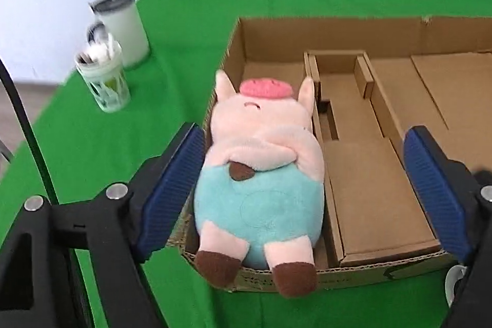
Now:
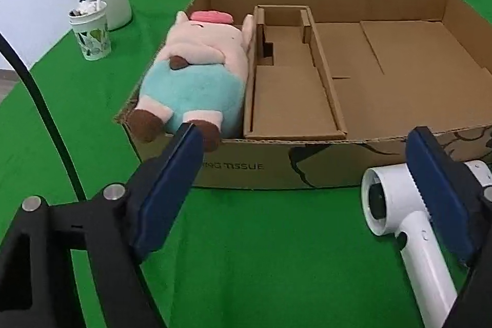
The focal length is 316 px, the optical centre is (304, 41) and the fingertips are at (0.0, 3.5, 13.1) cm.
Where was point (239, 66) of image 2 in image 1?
[317, 164]
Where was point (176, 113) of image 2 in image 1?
[254, 245]
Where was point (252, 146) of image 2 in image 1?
[349, 273]
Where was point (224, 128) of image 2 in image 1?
[312, 251]
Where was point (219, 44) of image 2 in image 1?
[290, 140]
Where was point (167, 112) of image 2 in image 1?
[243, 246]
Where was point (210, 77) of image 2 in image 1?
[288, 191]
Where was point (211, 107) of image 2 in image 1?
[296, 233]
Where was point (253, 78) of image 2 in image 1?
[326, 169]
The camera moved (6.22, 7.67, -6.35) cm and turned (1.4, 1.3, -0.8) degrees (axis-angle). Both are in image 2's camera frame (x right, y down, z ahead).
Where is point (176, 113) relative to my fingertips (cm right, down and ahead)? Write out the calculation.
Same point in image 1: (254, 245)
Lens distortion: too large to triangulate
Depth ≈ 22.6 cm
Right of the camera ≈ -9.9 cm
Down from the camera ≈ 5.5 cm
From the fingertips = (right, down, depth) - fingertips = (-9.9, 5.5, 22.6) - (0.0, 3.5, 13.1) = (-9.9, 2.0, 9.5) cm
Would the fingertips close on that exact spot? no
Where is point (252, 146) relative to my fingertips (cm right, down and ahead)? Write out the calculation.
Same point in image 1: (349, 273)
Lens distortion: too large to triangulate
Depth ≈ 22.5 cm
Right of the camera ≈ -3.9 cm
Down from the camera ≈ 7.8 cm
From the fingertips = (right, down, depth) - fingertips = (-3.9, 7.8, 22.5) - (0.0, 3.5, 13.1) = (-3.9, 4.3, 9.4) cm
Would the fingertips close on that exact spot? no
